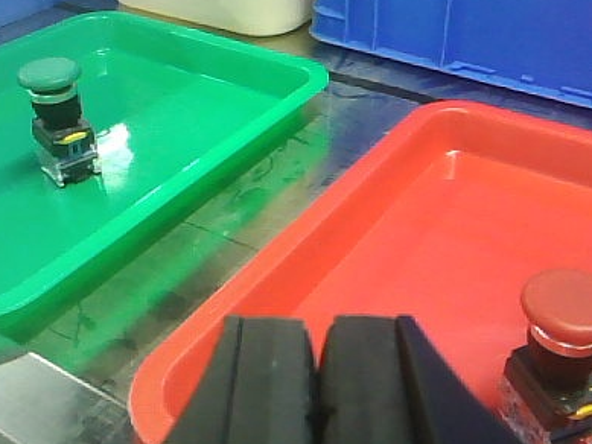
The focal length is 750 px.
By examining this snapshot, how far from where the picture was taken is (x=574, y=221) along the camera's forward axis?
452 millimetres

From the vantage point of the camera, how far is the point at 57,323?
1.308ft

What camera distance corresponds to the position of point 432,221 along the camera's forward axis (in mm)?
455

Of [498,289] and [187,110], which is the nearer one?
[498,289]

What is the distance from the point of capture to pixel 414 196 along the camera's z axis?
47.7cm

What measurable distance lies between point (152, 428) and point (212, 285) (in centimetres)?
12.1

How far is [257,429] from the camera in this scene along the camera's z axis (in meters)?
0.10

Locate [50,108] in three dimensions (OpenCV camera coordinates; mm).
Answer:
(-151, -70, 468)

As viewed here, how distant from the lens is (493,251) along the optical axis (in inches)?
17.01

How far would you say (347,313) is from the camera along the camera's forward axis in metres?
0.39

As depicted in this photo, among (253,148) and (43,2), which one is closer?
(253,148)

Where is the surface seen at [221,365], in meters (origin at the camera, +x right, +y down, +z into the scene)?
(-0.011, 0.020, 0.109)

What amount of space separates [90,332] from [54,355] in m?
0.02

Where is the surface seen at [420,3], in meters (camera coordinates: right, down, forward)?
(0.101, -0.177, 0.596)

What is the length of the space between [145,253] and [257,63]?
216mm

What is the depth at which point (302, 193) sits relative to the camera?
48.6 cm

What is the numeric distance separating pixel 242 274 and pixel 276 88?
246mm

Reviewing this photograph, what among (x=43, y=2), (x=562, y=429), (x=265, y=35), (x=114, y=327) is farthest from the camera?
(x=43, y=2)

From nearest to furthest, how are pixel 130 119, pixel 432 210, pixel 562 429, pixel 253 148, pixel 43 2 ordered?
pixel 562 429
pixel 432 210
pixel 253 148
pixel 130 119
pixel 43 2

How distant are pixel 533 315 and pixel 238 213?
22.7cm

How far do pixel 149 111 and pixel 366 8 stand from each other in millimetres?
202

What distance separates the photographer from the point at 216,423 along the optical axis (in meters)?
0.10

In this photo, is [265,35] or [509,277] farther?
[265,35]
